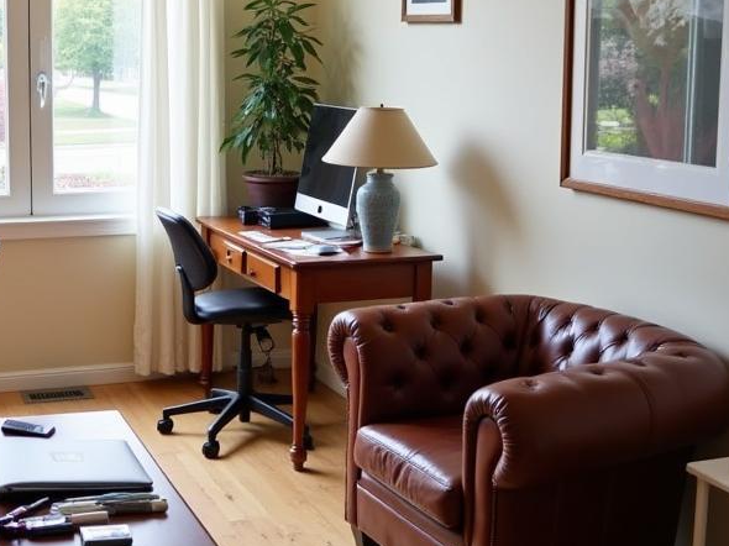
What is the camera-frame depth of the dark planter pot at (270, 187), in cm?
476.6
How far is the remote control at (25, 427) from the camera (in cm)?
213.9
